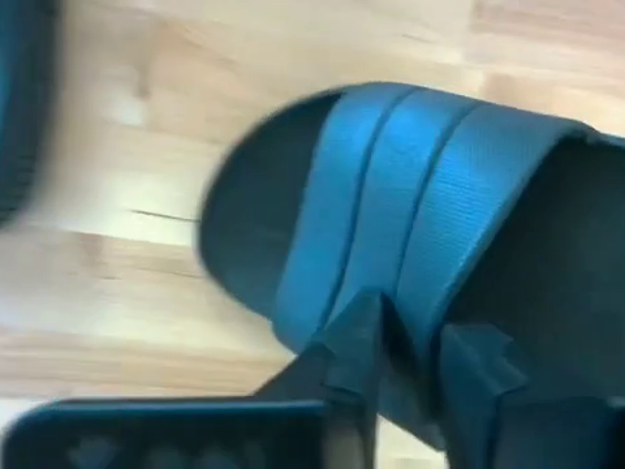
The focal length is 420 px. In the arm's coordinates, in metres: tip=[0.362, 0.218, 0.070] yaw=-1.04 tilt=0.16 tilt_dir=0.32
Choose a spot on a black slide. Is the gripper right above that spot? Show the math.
Black slide: at (4, 28)
Spot straight below the gripper: (388, 244)
Gap right in the picture ~ -0.124 m
Gap up in the picture ~ 0.077 m
Picture right, in the arm's axes = (cos(yaw), sin(yaw)) = (cos(-1.04), sin(-1.04)) = (0.506, -0.862)
Picture up, in the arm's axes = (-sin(yaw), cos(yaw)) = (0.862, 0.506)
Move = gap right * picture right + gap up * picture up = -0.124 * (0.506, -0.862) + 0.077 * (0.862, 0.506) = (0.004, 0.146) m
Target = tip + move = (0.362, 0.218) + (0.004, 0.146) = (0.366, 0.364) m
Distance to move = sqrt(0.004**2 + 0.146**2) = 0.146 m
Lined up (within 0.02 m)? 0.146 >= 0.02, so no
